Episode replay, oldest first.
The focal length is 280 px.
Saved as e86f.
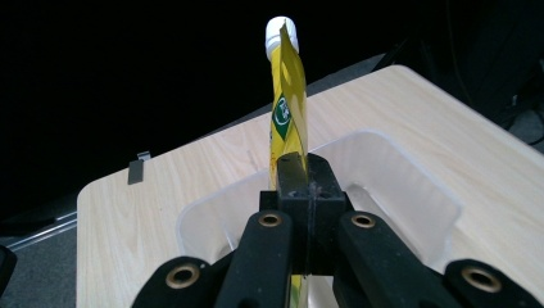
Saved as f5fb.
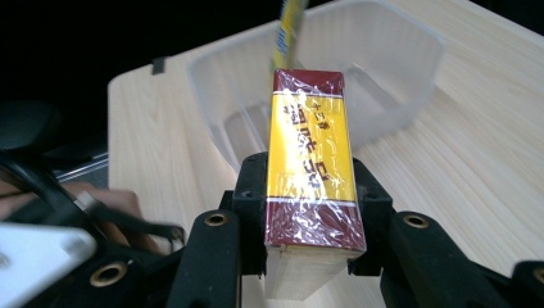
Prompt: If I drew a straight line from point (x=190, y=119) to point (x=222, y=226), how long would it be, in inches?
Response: 13.2 inches.

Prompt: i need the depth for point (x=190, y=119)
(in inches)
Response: 15.0 inches.

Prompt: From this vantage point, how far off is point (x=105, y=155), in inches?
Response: 49.3 inches.

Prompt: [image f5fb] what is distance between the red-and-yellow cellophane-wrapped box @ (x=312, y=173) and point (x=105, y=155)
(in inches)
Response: 55.2 inches.

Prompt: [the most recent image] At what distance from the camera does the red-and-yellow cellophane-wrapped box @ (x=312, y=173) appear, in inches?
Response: 3.0 inches.

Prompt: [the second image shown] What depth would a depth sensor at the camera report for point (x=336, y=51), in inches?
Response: 14.5 inches.

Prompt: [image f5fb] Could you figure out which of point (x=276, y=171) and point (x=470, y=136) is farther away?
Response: Point (x=470, y=136).

